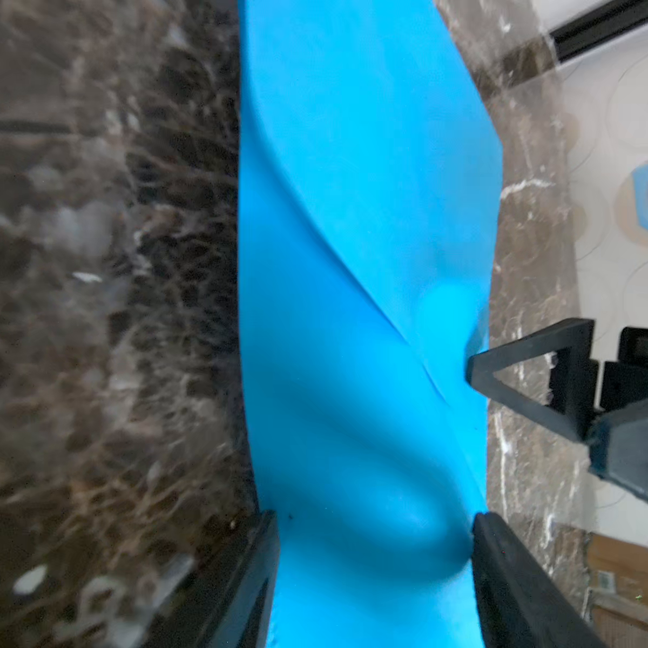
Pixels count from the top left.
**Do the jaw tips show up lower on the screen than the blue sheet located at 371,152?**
yes

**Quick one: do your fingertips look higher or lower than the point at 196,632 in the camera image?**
higher

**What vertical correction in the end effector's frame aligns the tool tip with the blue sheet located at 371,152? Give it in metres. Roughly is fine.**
0.08 m up

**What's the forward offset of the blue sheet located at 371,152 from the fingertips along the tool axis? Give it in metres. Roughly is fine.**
0.08 m

